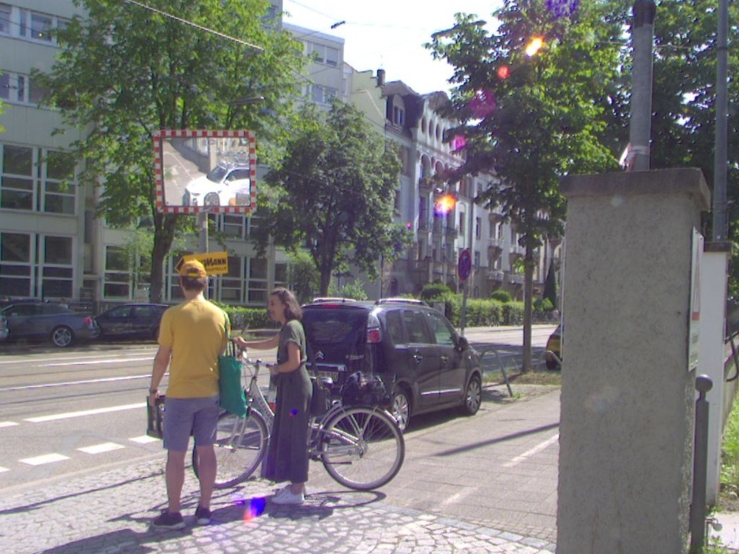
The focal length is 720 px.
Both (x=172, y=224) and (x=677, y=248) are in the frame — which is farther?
(x=172, y=224)

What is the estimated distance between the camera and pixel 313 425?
19.2 feet

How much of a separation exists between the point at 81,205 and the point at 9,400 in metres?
24.5

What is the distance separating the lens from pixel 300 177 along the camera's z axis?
36.6 metres

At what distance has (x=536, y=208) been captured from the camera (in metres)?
16.2

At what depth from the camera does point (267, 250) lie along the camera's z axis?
4479cm

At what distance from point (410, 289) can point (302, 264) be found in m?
16.8

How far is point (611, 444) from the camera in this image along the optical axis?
832 centimetres

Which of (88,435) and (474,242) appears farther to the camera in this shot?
(474,242)

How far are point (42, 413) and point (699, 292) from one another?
8.90 meters

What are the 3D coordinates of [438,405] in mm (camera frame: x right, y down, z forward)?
(918, 1665, 9702)

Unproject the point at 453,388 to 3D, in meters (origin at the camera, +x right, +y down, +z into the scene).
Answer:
(1.19, 1.53, 10.29)

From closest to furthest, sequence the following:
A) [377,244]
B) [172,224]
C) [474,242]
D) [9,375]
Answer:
[9,375]
[172,224]
[377,244]
[474,242]

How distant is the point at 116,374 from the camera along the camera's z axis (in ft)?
47.4

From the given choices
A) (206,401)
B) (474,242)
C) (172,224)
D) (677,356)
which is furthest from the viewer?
(474,242)

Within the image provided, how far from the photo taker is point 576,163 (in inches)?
656

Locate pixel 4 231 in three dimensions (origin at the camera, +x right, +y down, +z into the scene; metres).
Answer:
(-16.04, -1.91, 31.28)

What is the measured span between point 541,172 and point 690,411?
13389 mm

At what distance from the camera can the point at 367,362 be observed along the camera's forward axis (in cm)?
852

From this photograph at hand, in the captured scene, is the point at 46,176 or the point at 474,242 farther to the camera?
the point at 474,242

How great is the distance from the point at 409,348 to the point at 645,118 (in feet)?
21.0

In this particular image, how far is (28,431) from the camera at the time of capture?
823cm

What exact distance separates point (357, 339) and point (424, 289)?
49634 mm
